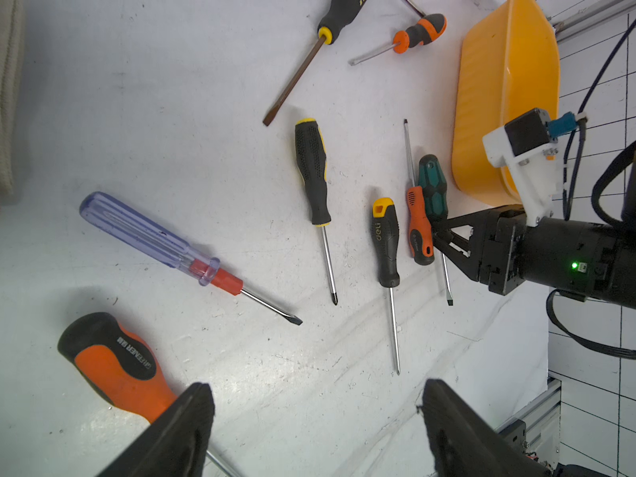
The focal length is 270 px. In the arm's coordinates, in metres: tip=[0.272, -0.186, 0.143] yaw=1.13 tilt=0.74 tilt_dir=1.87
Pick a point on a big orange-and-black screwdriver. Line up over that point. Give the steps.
Big orange-and-black screwdriver: at (113, 363)
Going straight down, the gripper lands at: (213, 311)
Gap right in the image ≈ -0.059 m
Gap up in the image ≈ -0.013 m
Image right, in the arm's axes = (cos(yaw), sin(yaw)) = (cos(1.13), sin(1.13)) = (0.427, 0.904)
Image up, in the arm's axes = (-sin(yaw), cos(yaw)) = (-0.904, 0.427)
Move = gap right * image right + gap up * image up = -0.059 * (0.427, 0.904) + (-0.013) * (-0.904, 0.427) = (-0.013, -0.059) m
New position = tip + move = (0.272, -0.186) + (-0.013, -0.059) = (0.259, -0.245) m
Distance to move = sqrt((-0.013)^2 + (-0.059)^2) = 0.060 m
Already lined up (within 0.02 m)? 0.060 >= 0.02, so no
